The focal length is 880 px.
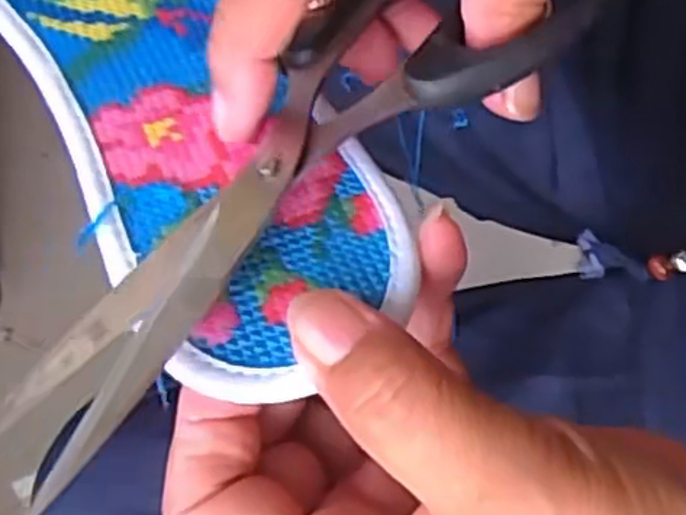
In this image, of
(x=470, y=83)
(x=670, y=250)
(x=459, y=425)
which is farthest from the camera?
(x=670, y=250)

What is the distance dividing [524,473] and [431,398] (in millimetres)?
20

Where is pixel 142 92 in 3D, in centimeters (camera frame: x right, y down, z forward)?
(-4.6, -3.9, 21.6)

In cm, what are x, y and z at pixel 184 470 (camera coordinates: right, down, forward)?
(-3.0, 4.1, 17.2)

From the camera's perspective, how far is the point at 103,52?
227mm

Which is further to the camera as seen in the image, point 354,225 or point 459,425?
point 354,225

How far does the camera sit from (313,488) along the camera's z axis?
0.185 m

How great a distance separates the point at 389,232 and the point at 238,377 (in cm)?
4.5

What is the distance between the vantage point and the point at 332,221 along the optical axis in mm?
192

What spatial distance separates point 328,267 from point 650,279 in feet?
0.550

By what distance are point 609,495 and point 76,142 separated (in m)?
0.138

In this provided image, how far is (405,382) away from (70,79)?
0.118 m

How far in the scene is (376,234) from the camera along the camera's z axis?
18.9 cm

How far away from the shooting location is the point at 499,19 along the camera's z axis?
18.8 cm

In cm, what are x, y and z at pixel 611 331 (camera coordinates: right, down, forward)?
(10.6, 2.9, 33.6)

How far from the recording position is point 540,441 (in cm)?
14.2

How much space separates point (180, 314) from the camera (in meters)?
0.167

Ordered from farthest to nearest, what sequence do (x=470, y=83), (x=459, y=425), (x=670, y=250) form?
1. (x=670, y=250)
2. (x=470, y=83)
3. (x=459, y=425)

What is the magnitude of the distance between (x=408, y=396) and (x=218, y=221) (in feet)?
0.184

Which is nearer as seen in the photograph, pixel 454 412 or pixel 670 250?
pixel 454 412

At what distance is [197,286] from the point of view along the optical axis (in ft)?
0.560

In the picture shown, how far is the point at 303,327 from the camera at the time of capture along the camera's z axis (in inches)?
6.68

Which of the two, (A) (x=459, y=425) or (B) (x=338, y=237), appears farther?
(B) (x=338, y=237)
